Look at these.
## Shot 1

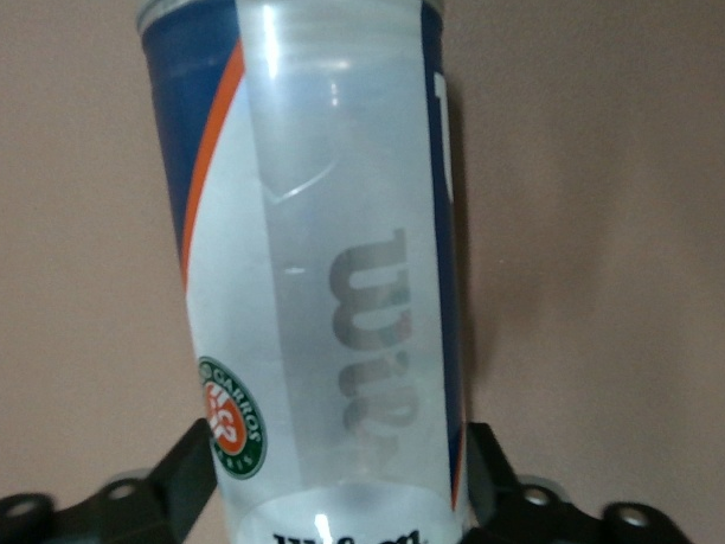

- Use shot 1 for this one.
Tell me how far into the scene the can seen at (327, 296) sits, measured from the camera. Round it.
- 10 centimetres
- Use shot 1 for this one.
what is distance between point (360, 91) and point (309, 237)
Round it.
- 3 centimetres
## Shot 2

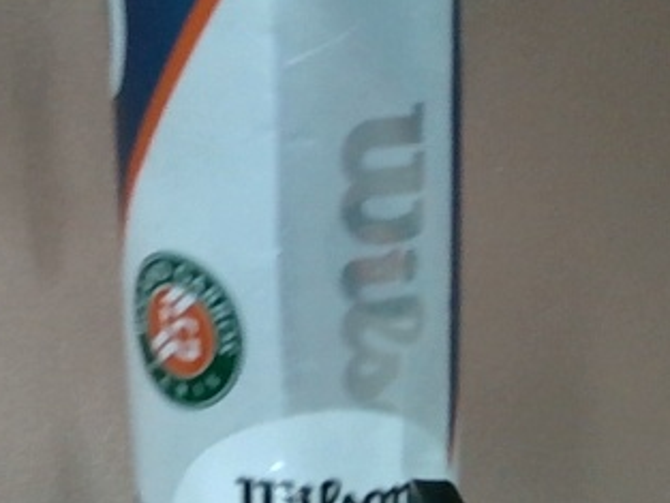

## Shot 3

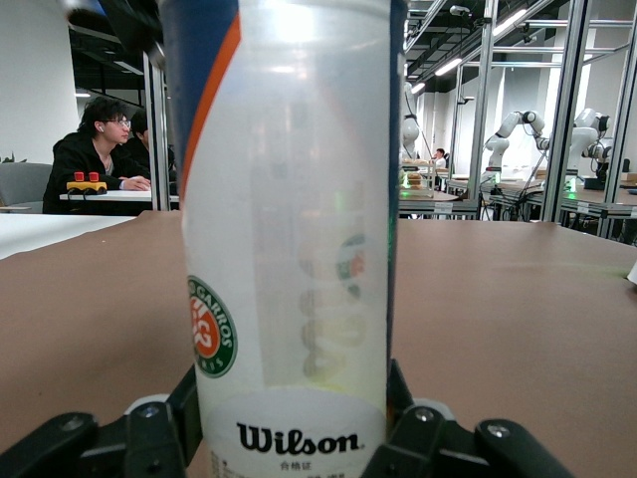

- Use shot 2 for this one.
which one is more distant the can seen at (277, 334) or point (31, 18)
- Point (31, 18)
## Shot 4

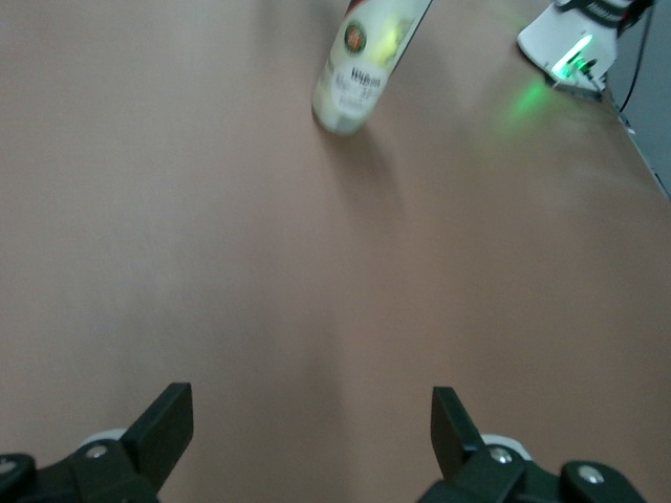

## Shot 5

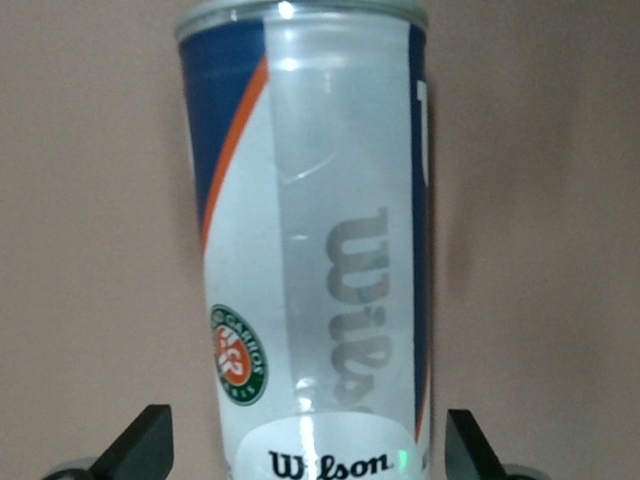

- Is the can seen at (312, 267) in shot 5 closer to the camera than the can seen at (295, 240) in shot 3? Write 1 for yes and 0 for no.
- 0
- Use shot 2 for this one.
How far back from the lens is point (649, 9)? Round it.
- 22 centimetres
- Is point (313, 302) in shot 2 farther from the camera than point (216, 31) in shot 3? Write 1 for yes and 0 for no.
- 1
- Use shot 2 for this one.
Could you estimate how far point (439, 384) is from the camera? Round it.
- 17 centimetres
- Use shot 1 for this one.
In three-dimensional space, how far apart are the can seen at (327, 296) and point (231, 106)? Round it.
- 4 centimetres
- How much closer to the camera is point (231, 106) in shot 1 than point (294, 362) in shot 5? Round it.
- 4 centimetres
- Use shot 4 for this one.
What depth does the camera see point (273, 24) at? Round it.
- 57 centimetres
